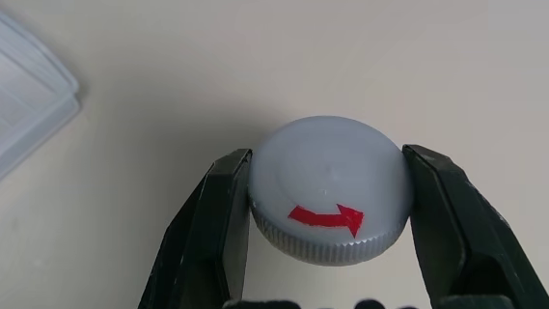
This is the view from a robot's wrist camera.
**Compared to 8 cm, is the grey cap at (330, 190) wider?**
No

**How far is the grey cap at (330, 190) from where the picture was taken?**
About 10.8 cm

